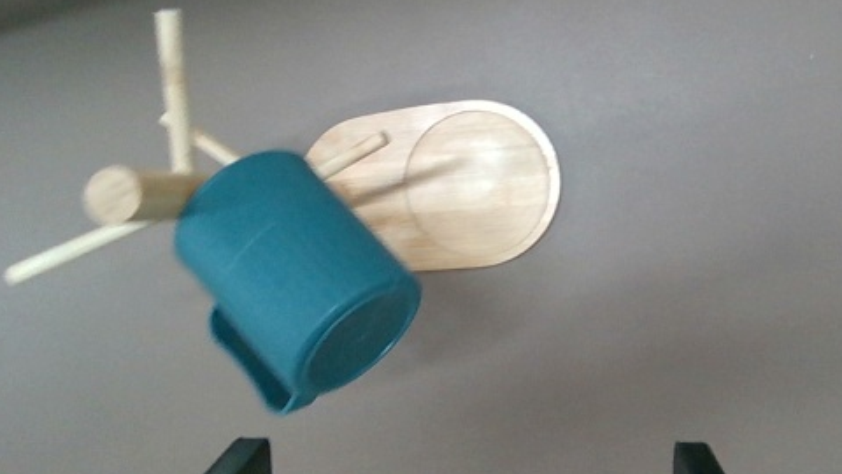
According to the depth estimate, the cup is three hundred nine millimetres from the camera.
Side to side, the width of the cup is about one hundred twenty-two millimetres.
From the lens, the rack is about five hundred fifty-seven millimetres away.
